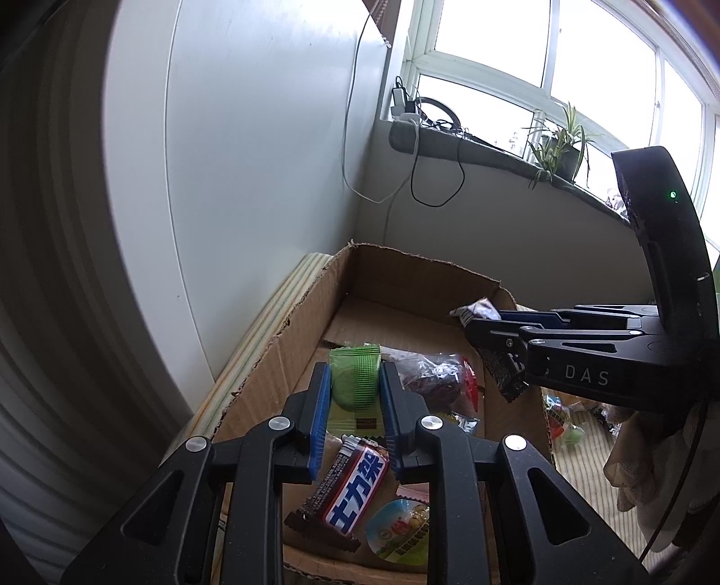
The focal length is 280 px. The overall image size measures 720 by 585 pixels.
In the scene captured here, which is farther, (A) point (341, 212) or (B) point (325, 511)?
(A) point (341, 212)

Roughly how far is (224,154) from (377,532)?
23.6cm

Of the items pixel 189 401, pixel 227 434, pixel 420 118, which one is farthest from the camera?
pixel 420 118

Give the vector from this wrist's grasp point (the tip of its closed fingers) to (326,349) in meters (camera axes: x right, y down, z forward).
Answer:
(-0.023, 0.008, 0.102)

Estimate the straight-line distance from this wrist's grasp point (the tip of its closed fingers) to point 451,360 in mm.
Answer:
112

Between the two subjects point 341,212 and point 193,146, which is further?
point 341,212

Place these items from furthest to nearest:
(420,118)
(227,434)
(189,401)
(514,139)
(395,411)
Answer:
(514,139) → (420,118) → (189,401) → (227,434) → (395,411)

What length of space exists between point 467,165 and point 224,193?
2.021 feet

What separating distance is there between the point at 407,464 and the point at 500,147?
1.498m

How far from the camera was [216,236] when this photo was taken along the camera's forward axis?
0.547 feet

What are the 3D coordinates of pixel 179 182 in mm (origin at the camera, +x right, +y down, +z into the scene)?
(-92, -61, 115)

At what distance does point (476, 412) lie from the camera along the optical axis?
189 millimetres

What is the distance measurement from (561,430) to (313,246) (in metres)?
0.391

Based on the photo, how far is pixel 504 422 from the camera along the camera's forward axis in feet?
0.548

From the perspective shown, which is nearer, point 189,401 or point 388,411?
point 388,411

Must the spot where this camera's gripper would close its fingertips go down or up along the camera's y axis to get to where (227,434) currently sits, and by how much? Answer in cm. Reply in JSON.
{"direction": "down", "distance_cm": 2.8}

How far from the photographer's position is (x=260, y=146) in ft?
0.598

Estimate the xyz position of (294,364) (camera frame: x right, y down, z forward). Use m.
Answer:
(-0.042, 0.046, 0.189)

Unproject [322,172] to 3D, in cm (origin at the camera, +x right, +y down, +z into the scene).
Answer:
(-4.3, -17.4, 35.2)

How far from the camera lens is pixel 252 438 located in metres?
0.068

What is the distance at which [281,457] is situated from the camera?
6.6 centimetres

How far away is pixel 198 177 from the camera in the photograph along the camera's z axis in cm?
12.9

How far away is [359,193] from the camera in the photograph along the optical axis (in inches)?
25.20

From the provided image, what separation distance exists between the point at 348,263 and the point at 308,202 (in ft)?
0.384

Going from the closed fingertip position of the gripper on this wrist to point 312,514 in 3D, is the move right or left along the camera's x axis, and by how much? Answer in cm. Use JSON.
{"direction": "left", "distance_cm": 2.1}

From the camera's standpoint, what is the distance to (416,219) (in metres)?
0.684

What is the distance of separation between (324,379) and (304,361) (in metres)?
0.109
